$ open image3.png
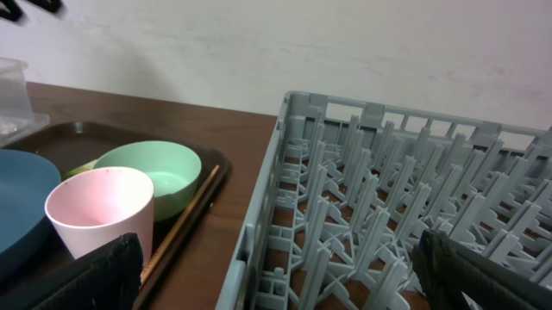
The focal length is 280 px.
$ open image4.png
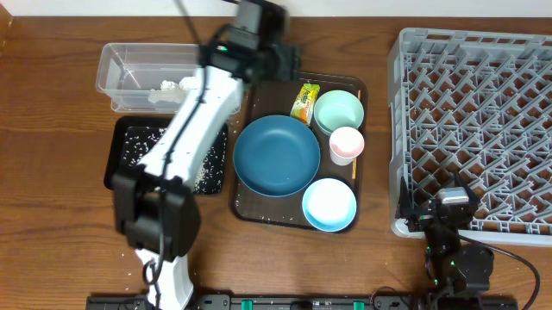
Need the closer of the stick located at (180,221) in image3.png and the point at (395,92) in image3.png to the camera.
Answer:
the stick located at (180,221) in image3.png
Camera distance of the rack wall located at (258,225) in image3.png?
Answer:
7.7 inches
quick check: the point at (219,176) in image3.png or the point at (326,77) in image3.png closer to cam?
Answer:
the point at (219,176) in image3.png
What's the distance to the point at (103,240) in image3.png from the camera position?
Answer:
7.5 inches
